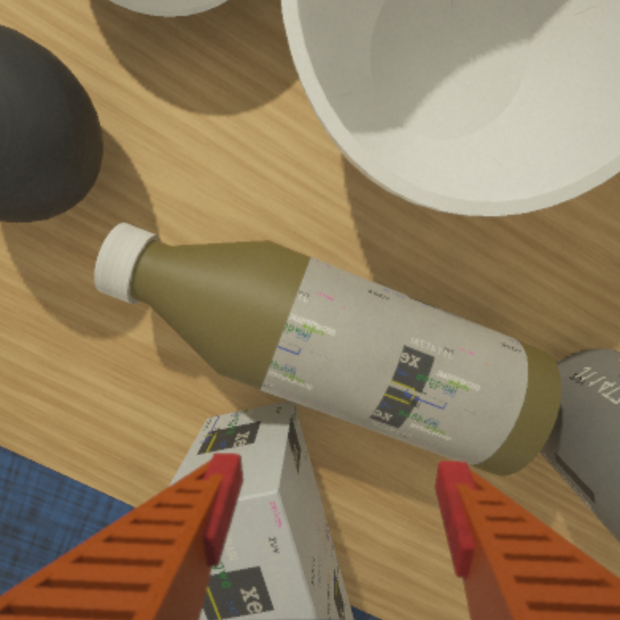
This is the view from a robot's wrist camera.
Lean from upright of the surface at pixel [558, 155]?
~19°
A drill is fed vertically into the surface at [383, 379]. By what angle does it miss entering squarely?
~3°
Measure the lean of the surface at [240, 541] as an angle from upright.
~90°
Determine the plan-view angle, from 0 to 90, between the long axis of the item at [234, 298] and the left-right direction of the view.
~21°
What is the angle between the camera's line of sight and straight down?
~12°
